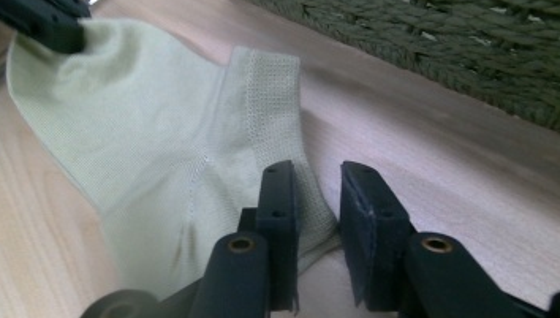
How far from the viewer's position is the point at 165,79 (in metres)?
0.17

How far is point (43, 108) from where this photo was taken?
0.17 metres

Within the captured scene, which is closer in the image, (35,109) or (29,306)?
(29,306)

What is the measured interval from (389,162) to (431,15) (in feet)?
0.16

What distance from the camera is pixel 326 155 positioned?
0.13 meters

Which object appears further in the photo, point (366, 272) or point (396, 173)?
point (396, 173)

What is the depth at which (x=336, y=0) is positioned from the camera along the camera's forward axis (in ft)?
0.43

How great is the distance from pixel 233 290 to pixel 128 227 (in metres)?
0.08

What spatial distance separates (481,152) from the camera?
0.11m

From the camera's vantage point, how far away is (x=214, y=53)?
171 mm

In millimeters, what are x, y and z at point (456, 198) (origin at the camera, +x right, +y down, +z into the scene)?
(55, 12, 106)

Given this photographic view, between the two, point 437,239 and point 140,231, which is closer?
point 437,239

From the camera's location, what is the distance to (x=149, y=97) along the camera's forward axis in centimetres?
16.5

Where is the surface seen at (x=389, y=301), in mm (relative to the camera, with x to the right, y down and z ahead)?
(24, 31, 72)

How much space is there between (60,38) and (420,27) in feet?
0.55

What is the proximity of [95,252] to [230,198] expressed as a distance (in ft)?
0.22

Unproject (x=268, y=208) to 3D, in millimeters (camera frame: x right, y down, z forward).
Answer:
(-3, 11, 75)

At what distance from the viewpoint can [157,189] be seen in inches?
5.02

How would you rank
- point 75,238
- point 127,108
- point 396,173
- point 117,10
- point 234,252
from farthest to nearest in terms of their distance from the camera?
point 117,10, point 127,108, point 75,238, point 396,173, point 234,252

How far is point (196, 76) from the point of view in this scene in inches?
6.39

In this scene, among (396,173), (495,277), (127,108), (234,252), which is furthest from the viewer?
(127,108)

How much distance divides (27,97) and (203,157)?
115 millimetres

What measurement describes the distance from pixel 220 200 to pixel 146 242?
30mm
